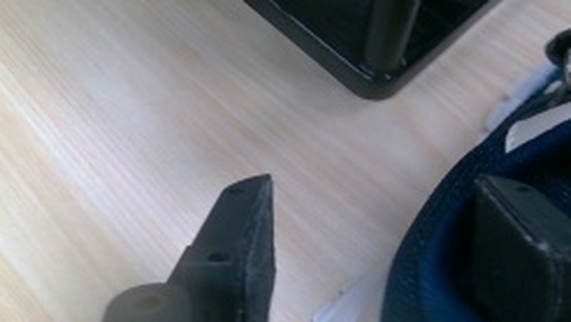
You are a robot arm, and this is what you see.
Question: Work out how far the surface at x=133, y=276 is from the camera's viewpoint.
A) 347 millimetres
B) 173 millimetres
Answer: B)

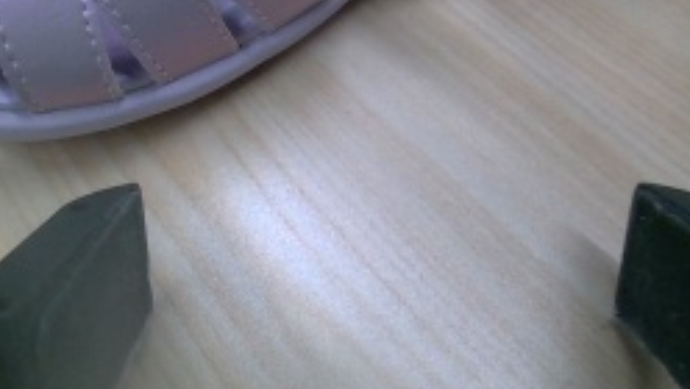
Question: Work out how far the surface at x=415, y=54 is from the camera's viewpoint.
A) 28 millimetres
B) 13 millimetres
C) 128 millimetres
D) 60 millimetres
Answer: C)

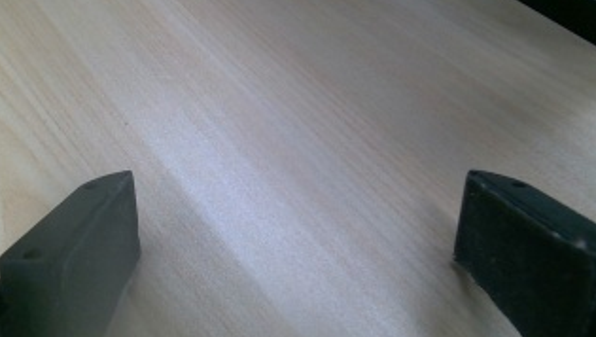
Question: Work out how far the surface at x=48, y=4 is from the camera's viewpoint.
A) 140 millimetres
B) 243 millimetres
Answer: A)

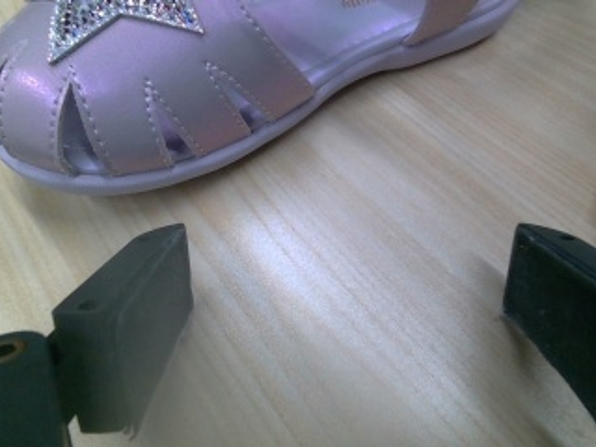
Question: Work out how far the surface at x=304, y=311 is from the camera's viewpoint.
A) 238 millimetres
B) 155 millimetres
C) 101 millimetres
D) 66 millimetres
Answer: C)

